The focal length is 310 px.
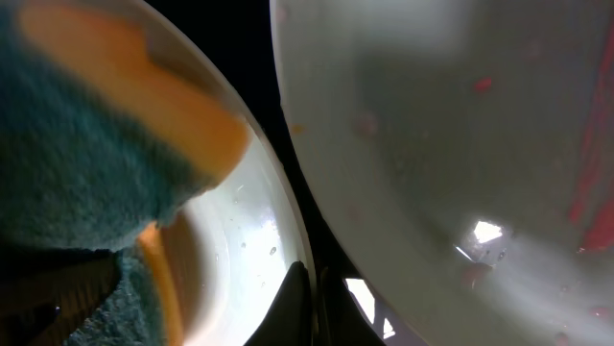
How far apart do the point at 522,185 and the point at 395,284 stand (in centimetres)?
4.3

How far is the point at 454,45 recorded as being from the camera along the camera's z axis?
7.6 centimetres

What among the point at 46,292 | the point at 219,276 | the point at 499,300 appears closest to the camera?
the point at 46,292

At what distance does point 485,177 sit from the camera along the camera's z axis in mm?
80

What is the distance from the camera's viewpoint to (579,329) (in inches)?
3.33

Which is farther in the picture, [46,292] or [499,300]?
[499,300]

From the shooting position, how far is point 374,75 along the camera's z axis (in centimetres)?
8.3

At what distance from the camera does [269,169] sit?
0.10m

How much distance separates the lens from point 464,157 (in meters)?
0.08

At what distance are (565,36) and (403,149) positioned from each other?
0.04m

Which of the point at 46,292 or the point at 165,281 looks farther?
the point at 165,281

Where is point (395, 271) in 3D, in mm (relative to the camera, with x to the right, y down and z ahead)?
(27, 29, 91)

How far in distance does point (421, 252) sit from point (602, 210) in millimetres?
43

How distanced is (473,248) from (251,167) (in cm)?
6.8

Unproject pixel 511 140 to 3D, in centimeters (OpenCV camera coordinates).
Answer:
(5.1, -0.8, 7.6)

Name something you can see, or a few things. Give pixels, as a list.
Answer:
- sponge [87, 163]

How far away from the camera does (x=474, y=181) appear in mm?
81

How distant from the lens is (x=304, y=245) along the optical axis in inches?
3.67
